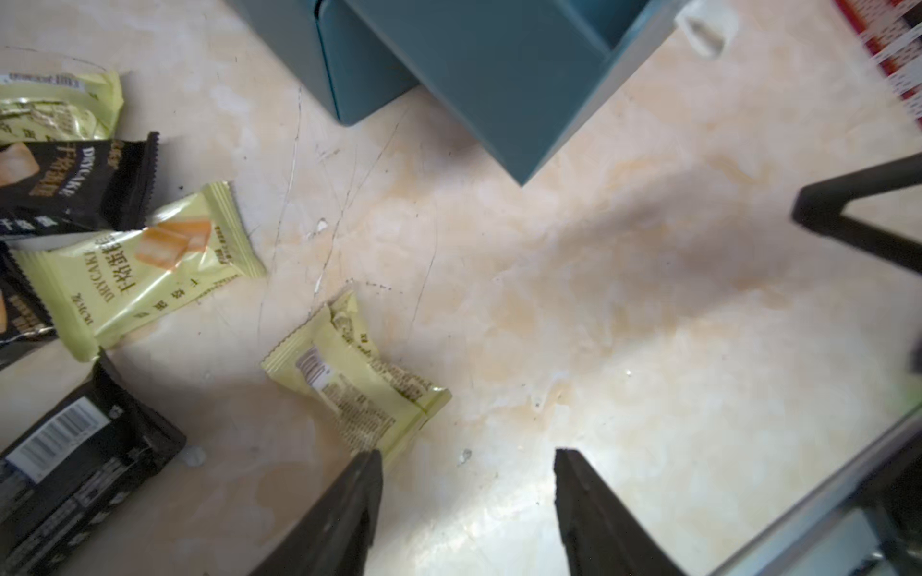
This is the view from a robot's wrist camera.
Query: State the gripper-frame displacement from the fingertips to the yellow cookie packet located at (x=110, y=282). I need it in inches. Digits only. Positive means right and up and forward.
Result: (-6.2, +0.9, +2.6)
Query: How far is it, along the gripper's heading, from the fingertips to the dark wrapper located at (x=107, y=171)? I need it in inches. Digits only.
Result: 3.6
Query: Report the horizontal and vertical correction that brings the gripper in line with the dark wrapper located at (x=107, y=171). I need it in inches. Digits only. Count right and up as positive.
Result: (-6.5, +2.5)
